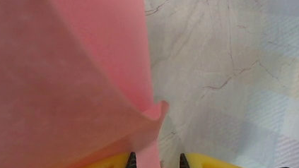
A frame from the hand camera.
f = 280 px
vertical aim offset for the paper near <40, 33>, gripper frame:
Up 0.051 m.
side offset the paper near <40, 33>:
Left 0.027 m.
